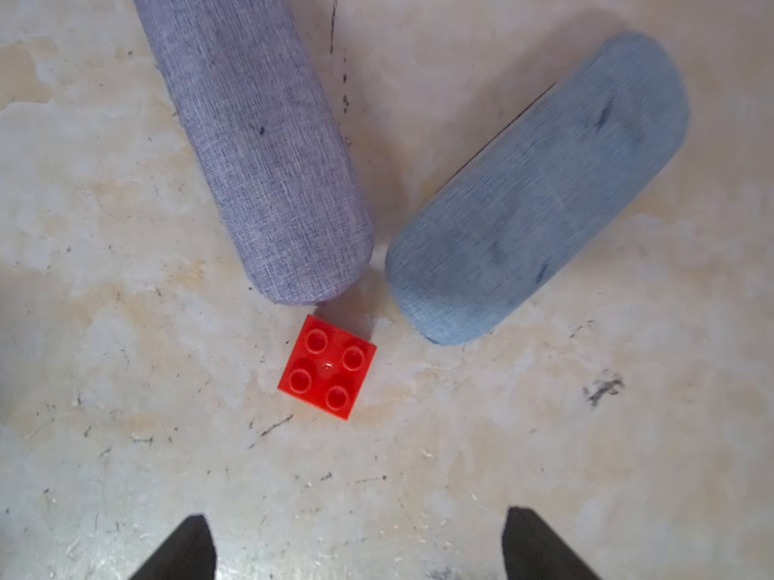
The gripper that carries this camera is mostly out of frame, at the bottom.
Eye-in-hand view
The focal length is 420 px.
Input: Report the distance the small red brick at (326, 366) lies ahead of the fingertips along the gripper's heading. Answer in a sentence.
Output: For the fingertips to be even with the small red brick at (326, 366), the arm must advance 8.2 cm.
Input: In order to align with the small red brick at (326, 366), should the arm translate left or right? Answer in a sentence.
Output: To grasp the small red brick at (326, 366), the jaws have to slide left.
